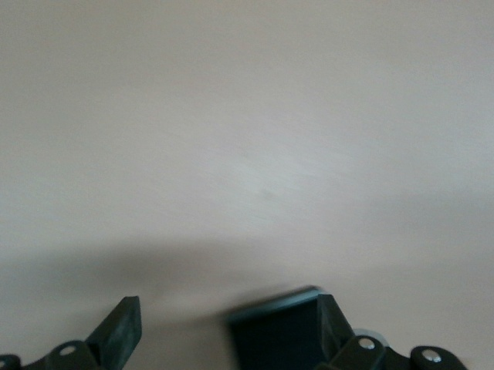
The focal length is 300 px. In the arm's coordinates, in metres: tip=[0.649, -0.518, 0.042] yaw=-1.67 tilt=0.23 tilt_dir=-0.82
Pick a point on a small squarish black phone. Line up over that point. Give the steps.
Small squarish black phone: at (274, 339)
Spot straight below the gripper: (224, 281)
Error right in the picture ≈ 0.034 m
Error up in the picture ≈ -0.042 m
Picture right, in the arm's axes = (cos(yaw), sin(yaw)) = (cos(-1.67), sin(-1.67)) = (-0.099, -0.995)
Picture up, in the arm's axes = (-sin(yaw), cos(yaw)) = (0.995, -0.099)
Move = error right · picture right + error up · picture up = 0.034 · (-0.099, -0.995) + (-0.042) · (0.995, -0.099) = (-0.045, -0.030) m
Target = tip + move = (0.649, -0.518) + (-0.045, -0.030) = (0.604, -0.548) m
Distance to move = √((-0.045)² + (-0.030)²) = 0.054 m
Already lined up (within 0.02 m)? 0.054 ≥ 0.02, so no
